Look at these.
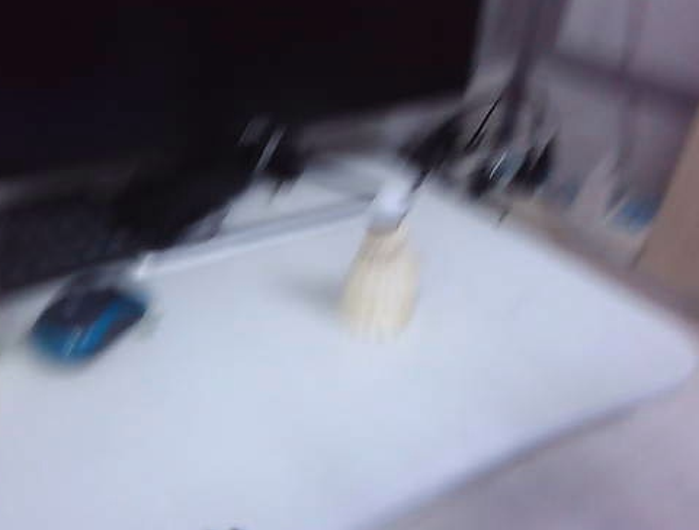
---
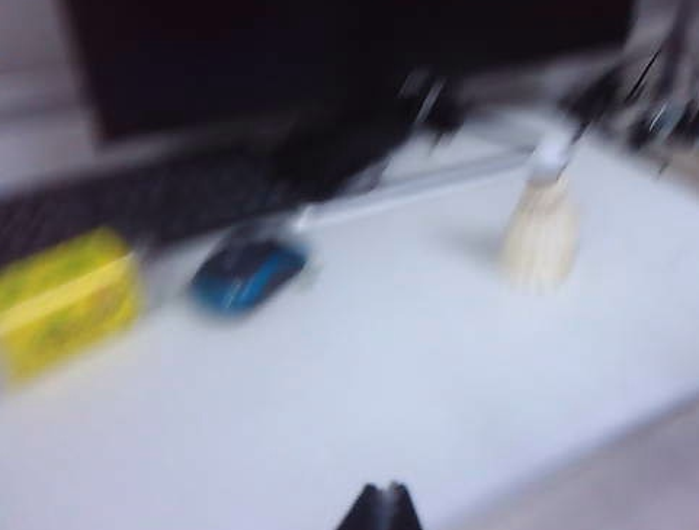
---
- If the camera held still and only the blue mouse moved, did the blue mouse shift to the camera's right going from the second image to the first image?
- no
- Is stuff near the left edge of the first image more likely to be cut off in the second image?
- no
